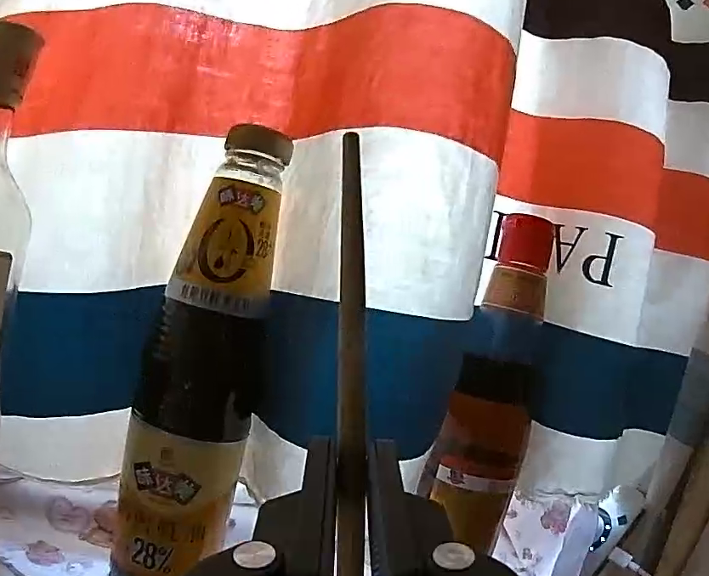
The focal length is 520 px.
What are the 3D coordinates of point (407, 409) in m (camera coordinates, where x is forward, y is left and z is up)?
(0.225, -0.024, -0.053)

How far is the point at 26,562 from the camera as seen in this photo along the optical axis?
0.681ft

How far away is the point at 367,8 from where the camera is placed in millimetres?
227

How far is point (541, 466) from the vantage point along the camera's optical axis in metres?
0.313

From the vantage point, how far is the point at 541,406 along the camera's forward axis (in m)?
0.318

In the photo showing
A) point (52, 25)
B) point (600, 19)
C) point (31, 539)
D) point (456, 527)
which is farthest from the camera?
point (600, 19)

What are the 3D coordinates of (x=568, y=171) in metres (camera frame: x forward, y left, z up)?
(0.325, -0.143, 0.080)

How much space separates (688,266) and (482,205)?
21.6 centimetres

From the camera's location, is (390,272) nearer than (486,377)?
Yes

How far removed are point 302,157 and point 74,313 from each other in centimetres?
13.3

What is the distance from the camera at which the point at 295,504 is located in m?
0.092

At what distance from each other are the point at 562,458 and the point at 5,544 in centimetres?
34.3

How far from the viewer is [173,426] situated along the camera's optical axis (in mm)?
219

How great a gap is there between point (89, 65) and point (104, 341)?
13.4 centimetres

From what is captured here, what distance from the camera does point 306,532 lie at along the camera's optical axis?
8.3cm

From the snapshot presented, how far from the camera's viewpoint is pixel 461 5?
21.9 cm

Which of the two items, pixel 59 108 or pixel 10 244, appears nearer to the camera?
pixel 10 244
